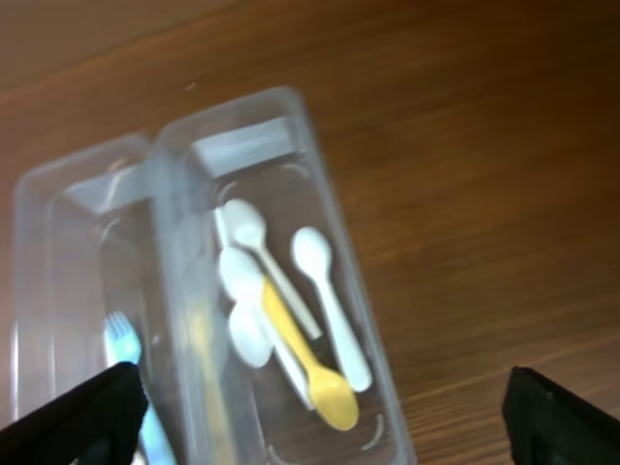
<question>Estimate the distance from the camera to the surface at (7,346).
A: 25.4 centimetres
B: 73.6 centimetres
C: 43.2 centimetres</question>
<answer>C</answer>
<question>For the surface at (200,53) and the surface at (239,176), which is farther from the camera?
A: the surface at (239,176)
B: the surface at (200,53)</question>
<answer>B</answer>
<question>Compared with the surface at (517,446), is the surface at (268,20) closer to the camera?
A: Yes
B: No</question>
<answer>B</answer>
